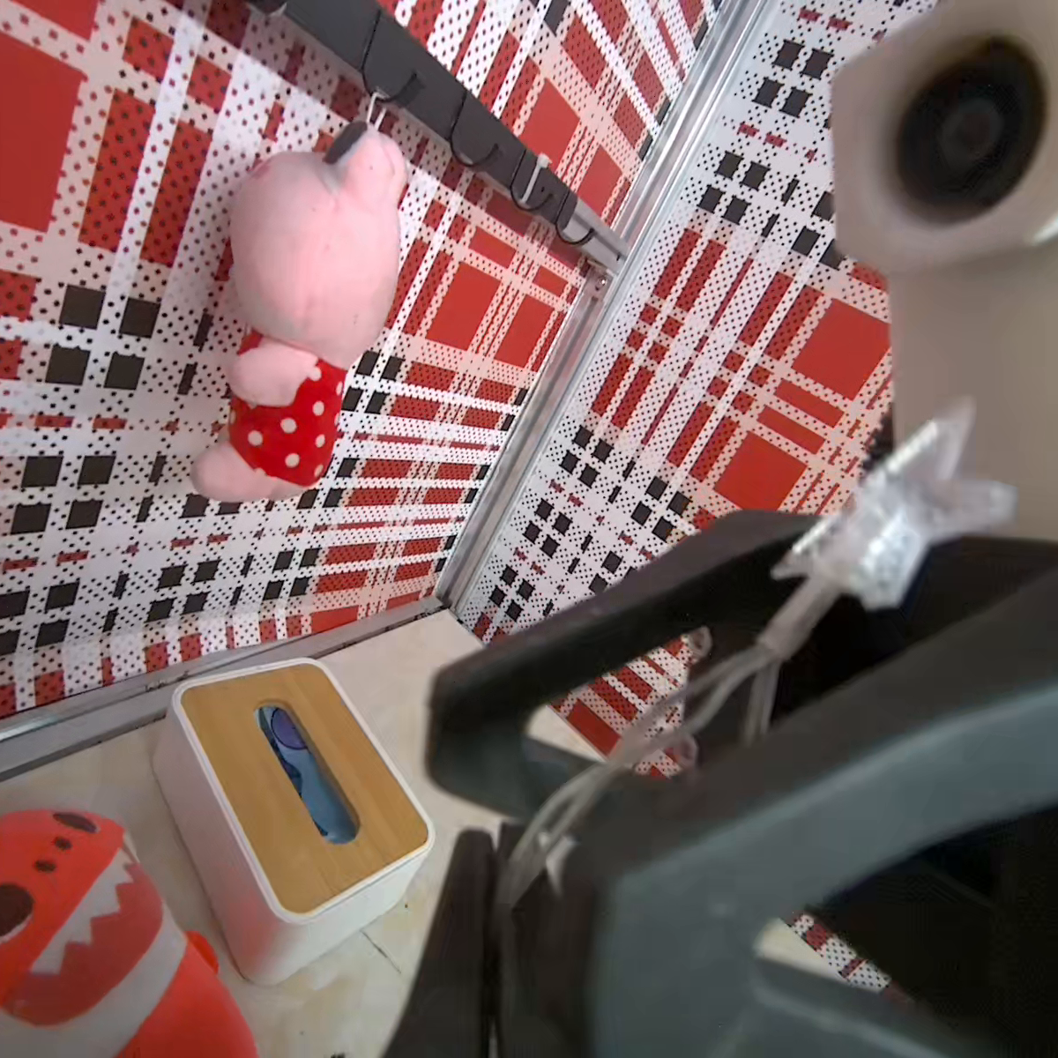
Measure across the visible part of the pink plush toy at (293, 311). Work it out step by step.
Actual size ≈ 7.5 cm
Edges: (240, 304), (383, 325)
Size in pixels = √((383 - 240)² + (325 - 304)²) = 145 px
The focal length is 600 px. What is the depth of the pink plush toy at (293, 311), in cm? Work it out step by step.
Distance from the camera = focal length × actual size / size in pixels = 600 × 7.5 / 145 = 31.0 cm
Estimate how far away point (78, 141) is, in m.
0.275
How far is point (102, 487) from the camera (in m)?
0.395
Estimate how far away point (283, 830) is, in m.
0.367
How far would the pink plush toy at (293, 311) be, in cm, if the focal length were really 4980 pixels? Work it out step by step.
Distance from the camera = focal length × actual size / size in pixels = 4980 × 7.5 / 145 = 257.6 cm
